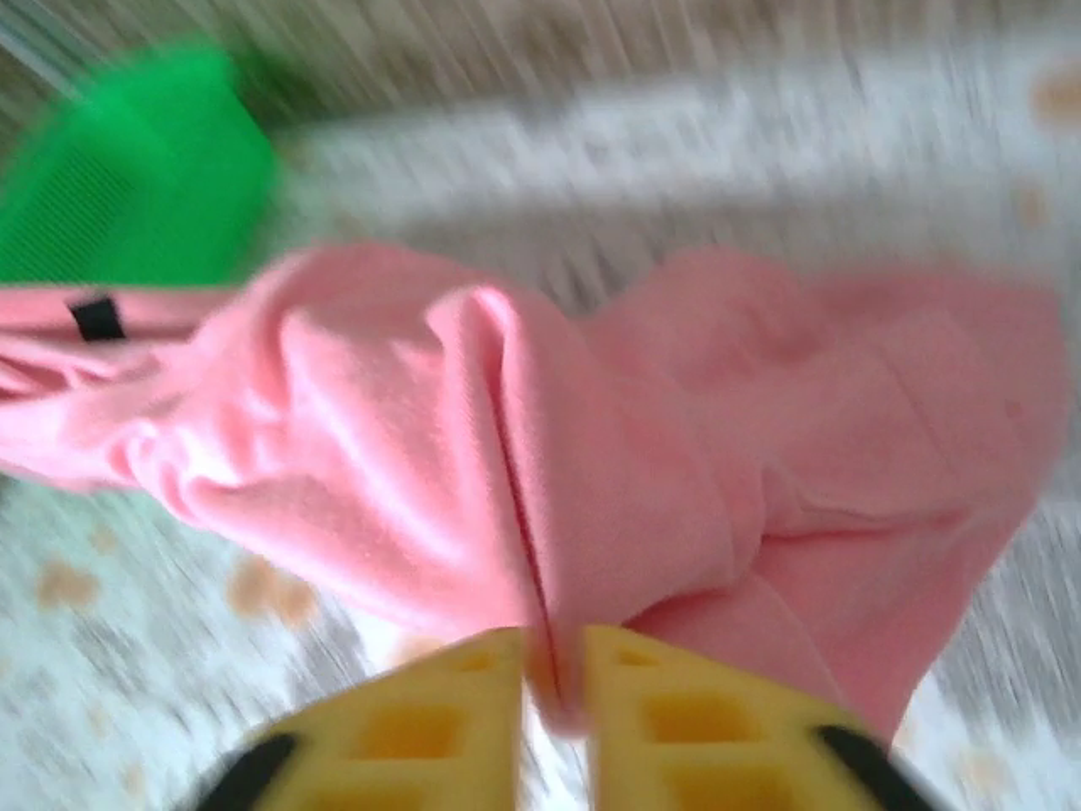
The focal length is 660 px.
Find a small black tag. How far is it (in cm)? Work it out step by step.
Pixel: (95, 315)
Edge pixels: (79, 329), (118, 314)
Size in the image = √((118 - 79)² + (329 - 314)²) = 42 px
Physical size ≈ 1.6 cm
Distance = focal length · physical size / size in the image = 660 · 1.6 / 42 = 25.1 cm
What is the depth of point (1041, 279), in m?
0.293
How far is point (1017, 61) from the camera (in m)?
0.341
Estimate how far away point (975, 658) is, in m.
0.249
